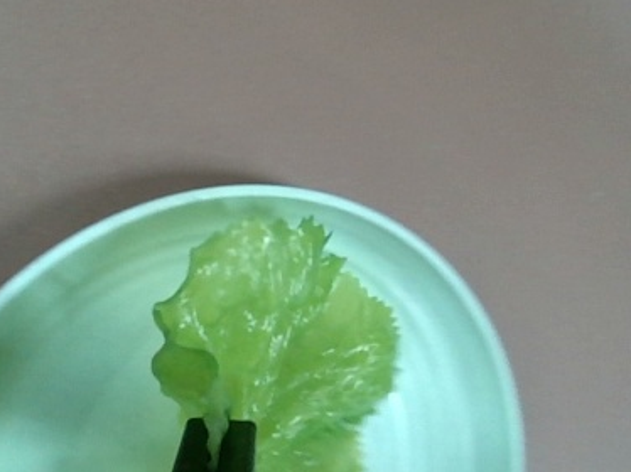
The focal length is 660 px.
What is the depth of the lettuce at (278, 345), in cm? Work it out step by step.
Physical size ~ 7.0 cm
Opposite edges: (169, 297), (388, 394)
Apparent size = sqrt((388 - 169)**2 + (394 - 297)**2) = 240 px
Distance from the camera = focal length * physical size / apparent size = 660 * 7.0 / 240 = 19.2 cm
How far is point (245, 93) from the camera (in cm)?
20.7
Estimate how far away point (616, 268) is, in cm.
27.5
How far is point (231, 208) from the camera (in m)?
0.178
